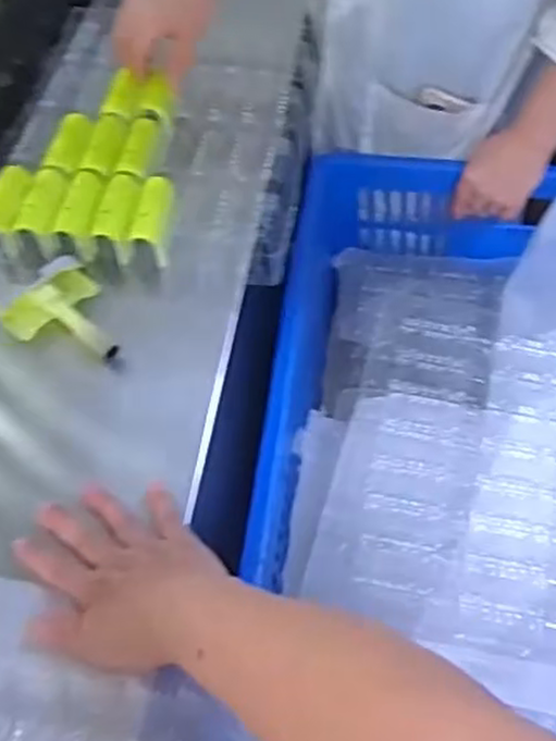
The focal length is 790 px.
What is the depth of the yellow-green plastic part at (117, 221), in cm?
69.0
